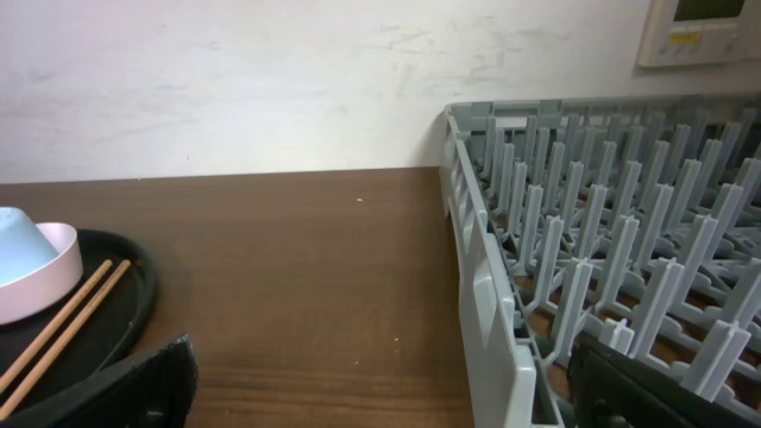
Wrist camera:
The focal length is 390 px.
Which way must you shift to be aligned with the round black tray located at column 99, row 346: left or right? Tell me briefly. Left for the round black tray.
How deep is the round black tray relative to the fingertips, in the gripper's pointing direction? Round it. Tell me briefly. Around 17 cm to go.
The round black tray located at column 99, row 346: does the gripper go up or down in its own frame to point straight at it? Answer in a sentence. Shift down.
